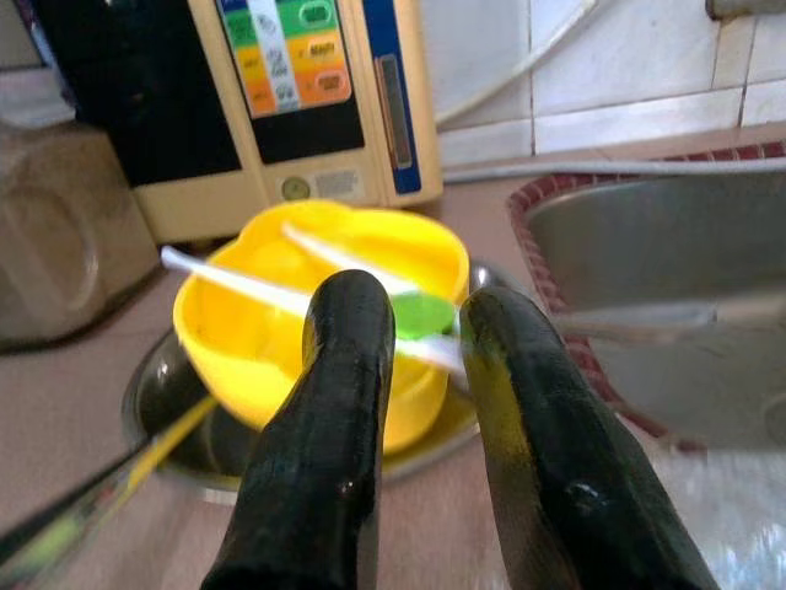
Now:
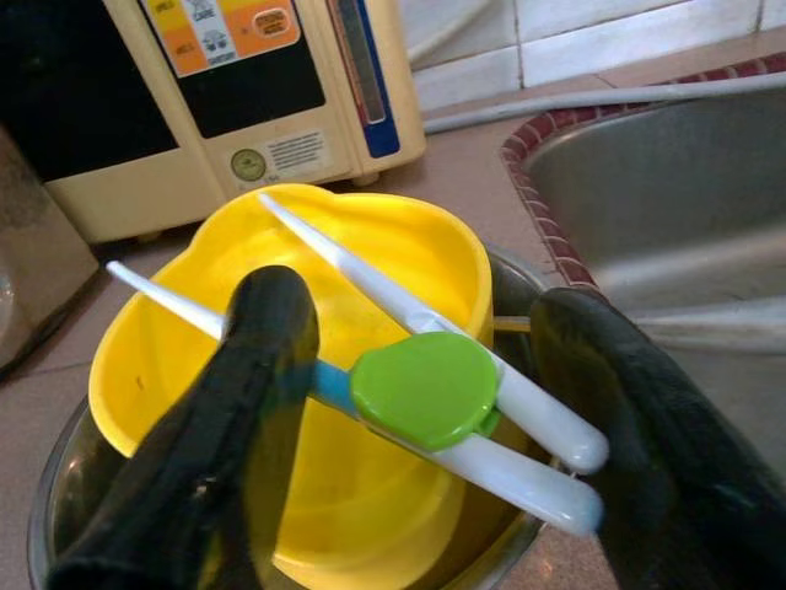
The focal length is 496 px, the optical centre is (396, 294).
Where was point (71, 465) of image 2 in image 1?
[151, 377]
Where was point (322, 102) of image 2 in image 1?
[362, 146]
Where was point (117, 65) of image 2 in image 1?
[206, 103]
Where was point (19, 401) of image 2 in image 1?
[91, 354]
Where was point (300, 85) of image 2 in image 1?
[346, 131]
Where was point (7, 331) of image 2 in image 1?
[91, 298]
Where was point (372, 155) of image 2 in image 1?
[397, 192]
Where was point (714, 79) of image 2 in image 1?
[694, 160]
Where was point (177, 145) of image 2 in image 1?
[241, 168]
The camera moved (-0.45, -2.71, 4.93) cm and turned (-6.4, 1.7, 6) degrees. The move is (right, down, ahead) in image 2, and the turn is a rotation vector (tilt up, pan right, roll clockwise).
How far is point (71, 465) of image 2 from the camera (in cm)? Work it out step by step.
Match in image 1: (151, 377)
Lens distortion: small
Corrected for the turn = (151, 377) rotated by (6.4, -1.7, -6) degrees = (144, 348)
Disparity in y = 348 - 465 = -117 px
Pixels from centre = 348 - 294 = 54 px
Depth = (focal length * move down - pixels from centre * move ahead) / disparity = (496 * (-2.71) - 54 * 4.93) / (-117) = (-1344.16 - 266.22) / (-117) = -1610.38 / (-117) = 13.8 cm
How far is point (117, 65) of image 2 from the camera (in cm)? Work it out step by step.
Match in image 1: (206, 103)
Lens distortion: small
Corrected for the turn = (206, 103) rotated by (6.4, -1.7, -6) degrees = (156, 57)
Disparity in x = 156 - 117 = 39 px
Pixels from centre = 156 - 396 = -240 px
Depth = (focal length * move right - pixels from centre * move ahead) / disparity = (496 * (-0.45) - (-240) * 4.93) / 39 = (-223.2 - (-1183.2)) / 39 = 960 / 39 = 24.6 cm
